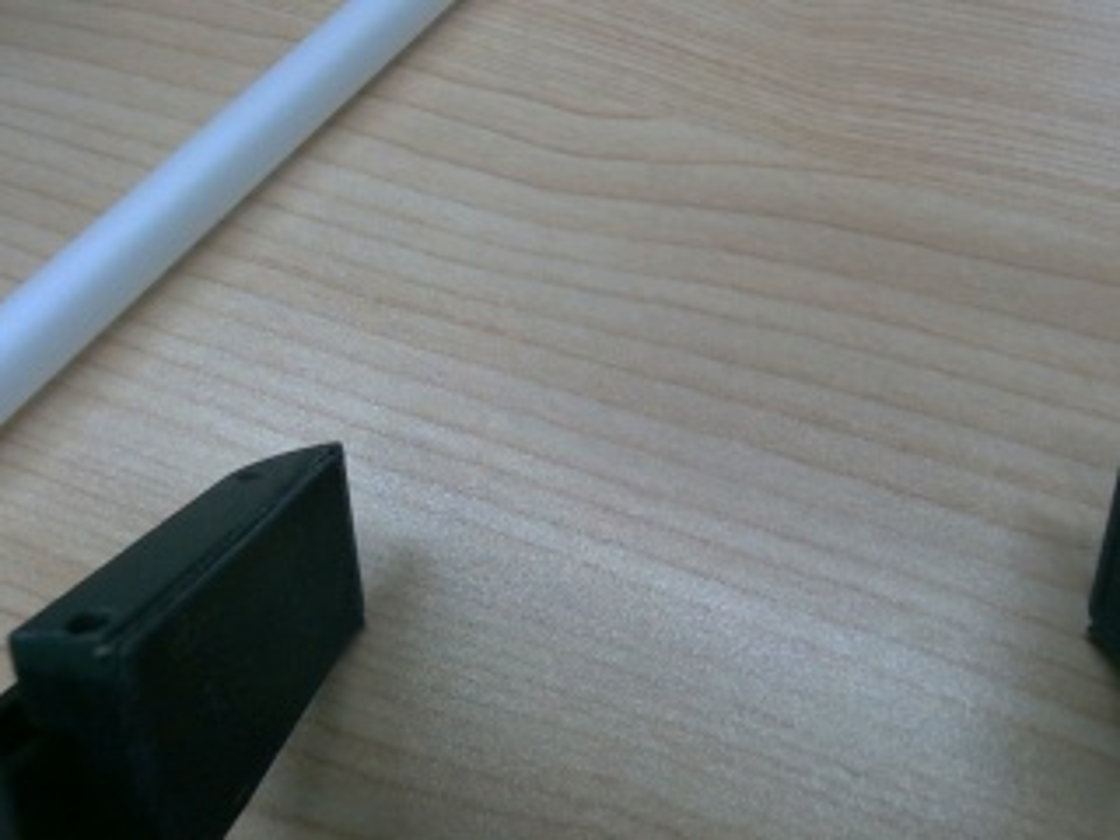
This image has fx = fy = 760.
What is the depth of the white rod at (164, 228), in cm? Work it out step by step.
Actual span ≈ 1.2 cm
Opposite edges: (130, 192), (185, 251)
Apparent span = √((185 − 130)² + (251 − 192)²) = 81 px
Depth = focal length × actual span ÷ apparent span = 760 × 1.2 ÷ 81 = 11.3 cm
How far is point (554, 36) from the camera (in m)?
0.149
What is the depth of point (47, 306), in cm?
11.2
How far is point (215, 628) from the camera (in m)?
0.061
